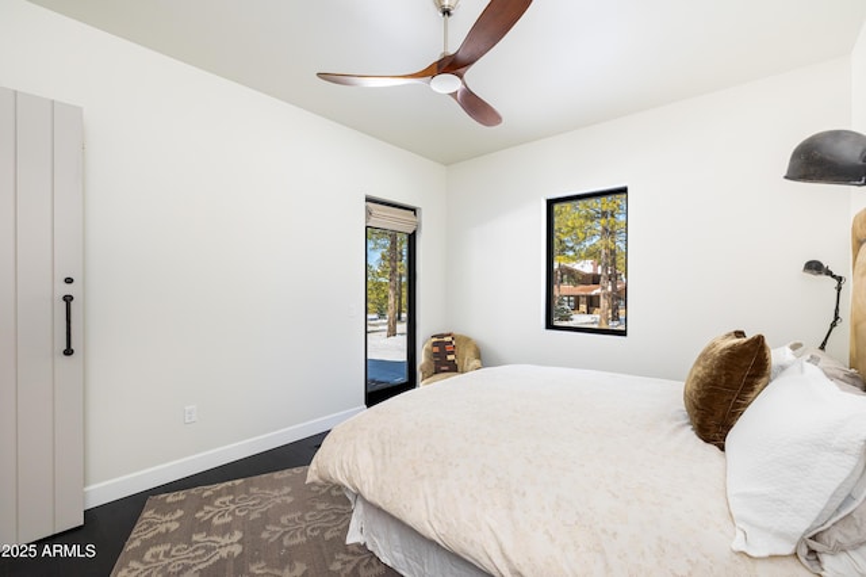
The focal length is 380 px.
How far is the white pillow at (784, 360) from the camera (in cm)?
163.7
